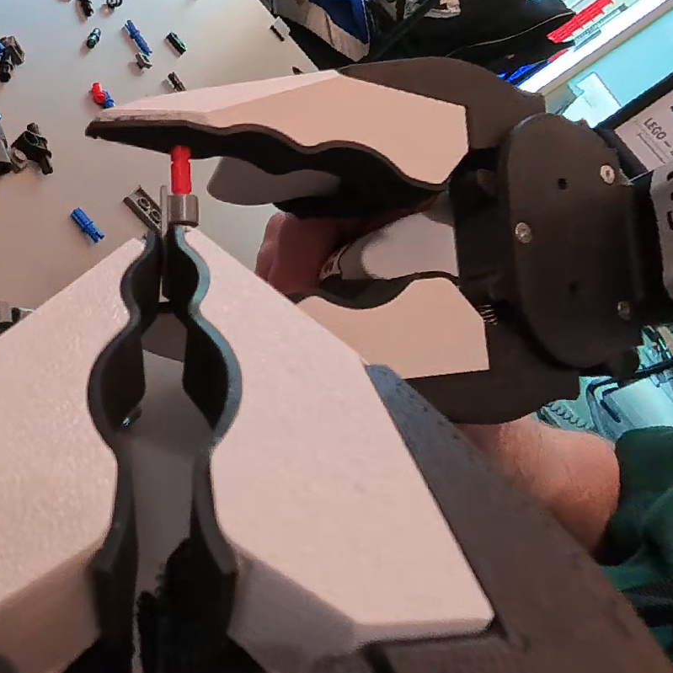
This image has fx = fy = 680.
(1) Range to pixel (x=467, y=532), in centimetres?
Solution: ~7.8 cm
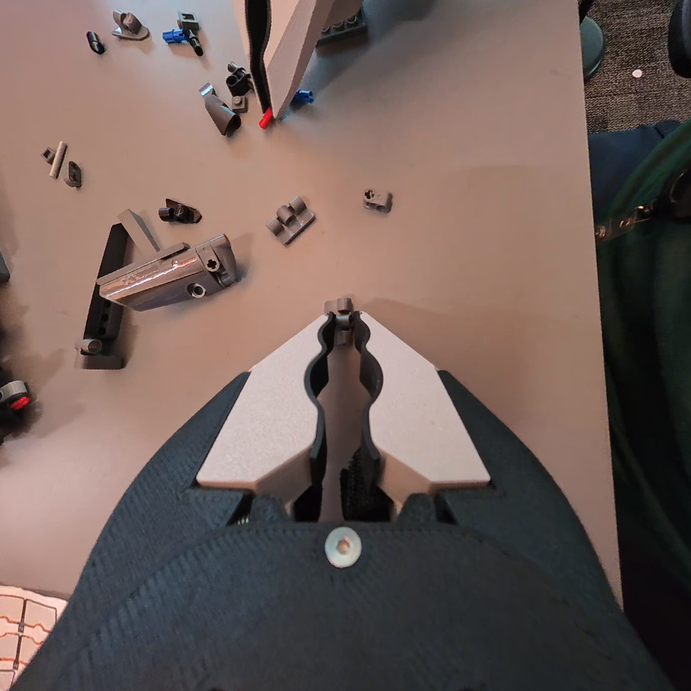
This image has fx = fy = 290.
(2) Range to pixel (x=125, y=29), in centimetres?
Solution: ~18.8 cm
